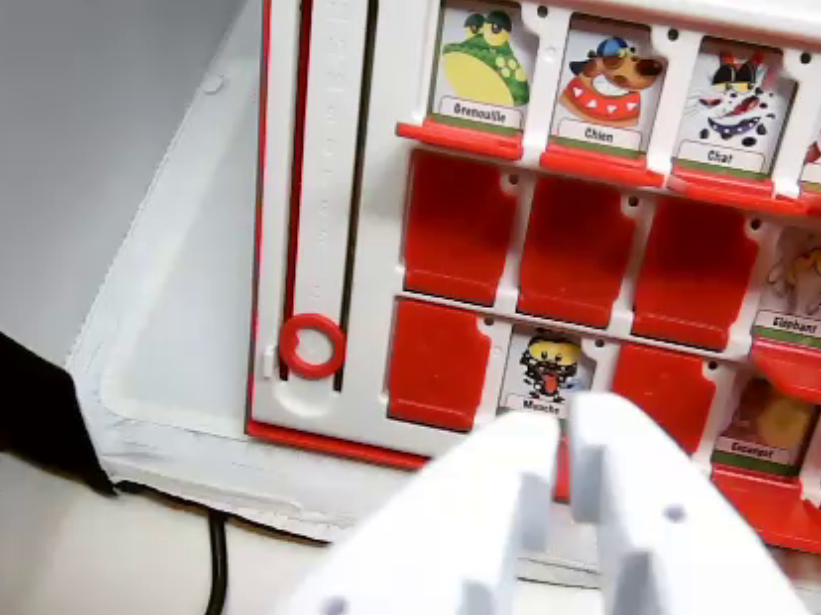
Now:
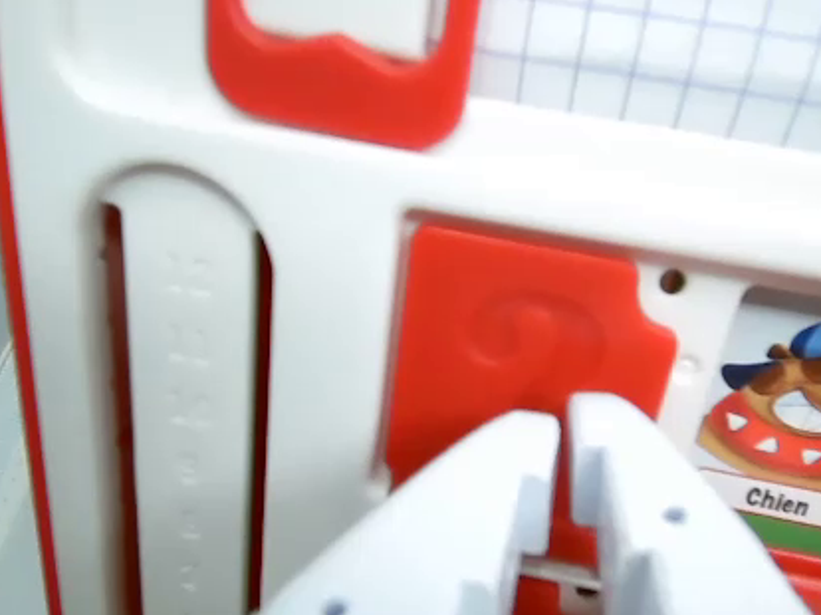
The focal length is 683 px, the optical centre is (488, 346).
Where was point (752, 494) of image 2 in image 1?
[588, 131]
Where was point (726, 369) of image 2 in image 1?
[572, 64]
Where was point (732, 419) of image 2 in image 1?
[576, 91]
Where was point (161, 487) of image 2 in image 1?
[316, 126]
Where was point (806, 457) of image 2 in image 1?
[609, 109]
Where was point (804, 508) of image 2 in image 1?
[610, 138]
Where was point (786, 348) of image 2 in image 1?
[595, 52]
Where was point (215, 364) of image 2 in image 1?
[347, 57]
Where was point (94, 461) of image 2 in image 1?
[288, 109]
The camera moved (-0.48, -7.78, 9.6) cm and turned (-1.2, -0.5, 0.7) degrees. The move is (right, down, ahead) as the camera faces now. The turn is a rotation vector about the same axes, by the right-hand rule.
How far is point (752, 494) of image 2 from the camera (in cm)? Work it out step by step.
Match in image 1: (588, 131)
Lens distortion: small
With the camera's turn undone = (588, 131) rotated by (1.2, 0.5, -0.7) degrees = (592, 114)
Shift in y = 114 - 494 = -380 px
Pixels from centre = 114 - 346 = -232 px
Depth = (focal length * move down - pixels from centre * move ahead) / shift = (683 * (-7.78) - (-232) * 9.6) / (-380) = (-5313.74 - (-2227.2)) / (-380) = -3086.54 / (-380) = 8.1 cm
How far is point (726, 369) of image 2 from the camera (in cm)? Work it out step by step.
Match in image 1: (572, 64)
Lens distortion: small
With the camera's turn undone = (572, 64) rotated by (1.2, 0.5, -0.7) degrees = (575, 46)
Shift in y = 46 - 369 = -323 px
Pixels from centre = 46 - 346 = -300 px
Depth = (focal length * move down - pixels from centre * move ahead) / shift = (683 * (-7.78) - (-300) * 9.6) / (-323) = (-5313.74 - (-2880)) / (-323) = -2433.74 / (-323) = 7.5 cm
